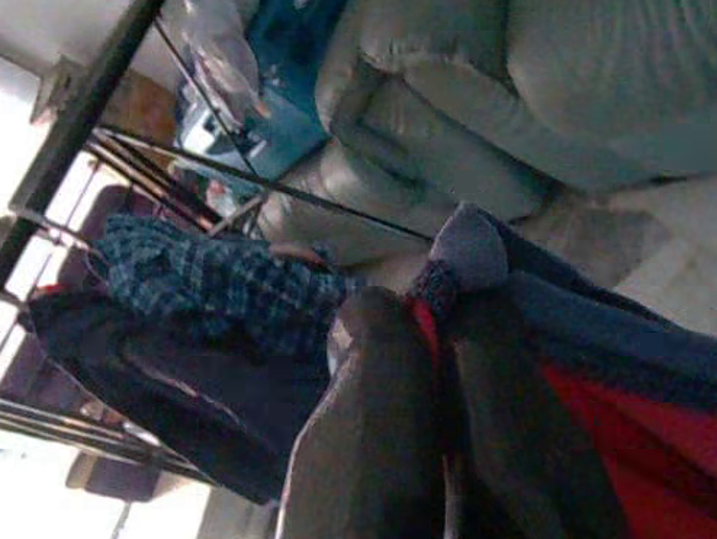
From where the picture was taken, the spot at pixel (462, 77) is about 0.80 meters away.
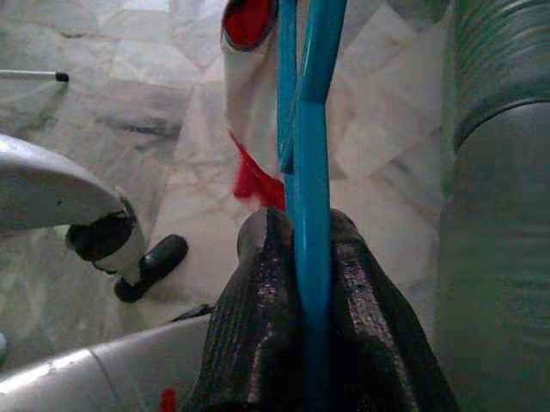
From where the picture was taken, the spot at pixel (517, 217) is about 0.34 meters away.
